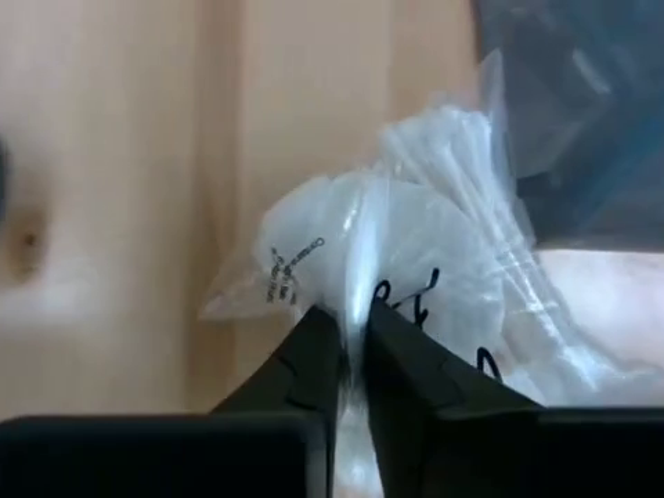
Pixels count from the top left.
**Question:** Do you think the surface at <519, 33> or the packet at <392, 270> is closer to the camera?
**Answer:** packet at <392, 270>

**Question:** Do you think the surface at <490, 325> or the surface at <659, 244> is closer to the camera?
**Answer:** surface at <490, 325>

**Question:** Do you think the surface at <399, 107> or the surface at <33, 371> is closer to the camera?
**Answer:** surface at <33, 371>

**Question:** So how far away from us is the surface at <39, 157> in this picture? Use centimeters.
**Answer:** 9.6

**Question:** At what distance from the camera does the surface at <440, 309> appear? Use centimeters.
**Answer:** 11.3

**Question:** Work out how far the surface at <659, 244> is from the packet at <392, 270>. Use centimeters.
**Answer:** 10.5

**Question:** Please estimate how far the surface at <490, 325> lies from the surface at <519, 33>. Use centimeters.
**Answer:** 9.1

**Question:** Kindly provide the distance between the surface at <39, 157> and the surface at <440, 309>. Use centimeters.
**Answer:** 10.0

